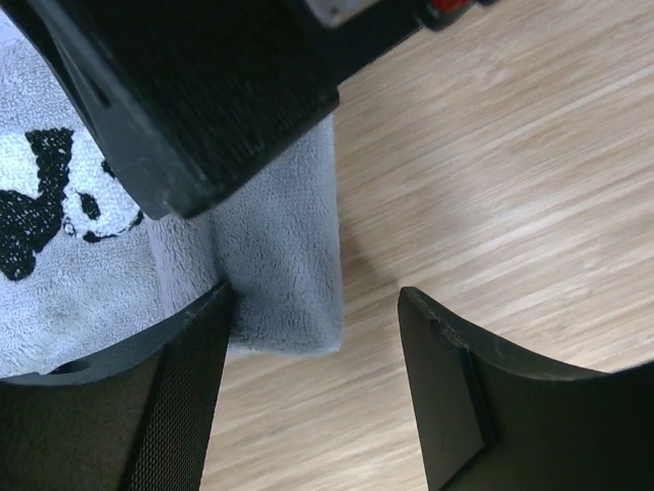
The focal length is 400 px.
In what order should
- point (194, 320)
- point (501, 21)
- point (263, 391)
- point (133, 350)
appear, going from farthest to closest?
point (263, 391) > point (501, 21) > point (194, 320) > point (133, 350)

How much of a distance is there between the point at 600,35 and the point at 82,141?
0.585 feet

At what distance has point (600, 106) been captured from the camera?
140mm

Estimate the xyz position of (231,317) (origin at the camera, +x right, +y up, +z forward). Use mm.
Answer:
(-35, -26, 147)

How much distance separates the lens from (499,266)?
0.506 feet

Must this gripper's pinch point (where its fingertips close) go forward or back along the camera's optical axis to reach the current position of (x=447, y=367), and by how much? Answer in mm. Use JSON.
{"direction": "back", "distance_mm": 53}

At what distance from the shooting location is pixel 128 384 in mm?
68

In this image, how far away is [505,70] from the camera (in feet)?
0.456

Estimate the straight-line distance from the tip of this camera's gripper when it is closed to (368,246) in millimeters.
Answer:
27

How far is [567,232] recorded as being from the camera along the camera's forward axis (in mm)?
150

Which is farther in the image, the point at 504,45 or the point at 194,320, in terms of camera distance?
the point at 504,45

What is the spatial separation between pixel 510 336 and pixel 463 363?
8.7cm

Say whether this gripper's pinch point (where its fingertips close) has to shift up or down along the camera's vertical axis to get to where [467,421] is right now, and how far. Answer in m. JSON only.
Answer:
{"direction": "down", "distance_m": 0.018}

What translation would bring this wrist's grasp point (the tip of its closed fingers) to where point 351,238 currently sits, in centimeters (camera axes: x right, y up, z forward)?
(1.2, 2.2, 0.5)

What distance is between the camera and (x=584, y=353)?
16.0 cm

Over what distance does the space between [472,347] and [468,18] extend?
11.2cm

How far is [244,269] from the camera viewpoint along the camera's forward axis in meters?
0.139

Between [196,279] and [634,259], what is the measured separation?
0.163 m

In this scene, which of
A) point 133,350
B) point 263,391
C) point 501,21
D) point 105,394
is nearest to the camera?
point 105,394

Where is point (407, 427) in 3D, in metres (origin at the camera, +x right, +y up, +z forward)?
(0.034, -0.077, 0.171)

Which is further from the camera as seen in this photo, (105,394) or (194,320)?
(194,320)

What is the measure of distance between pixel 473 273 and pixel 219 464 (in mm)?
139

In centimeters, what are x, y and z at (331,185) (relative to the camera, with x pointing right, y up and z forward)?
(0.1, 2.2, 14.0)

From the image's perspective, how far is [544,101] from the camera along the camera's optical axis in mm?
141

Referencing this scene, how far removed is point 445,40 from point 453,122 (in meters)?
0.028

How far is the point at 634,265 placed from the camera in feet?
0.498
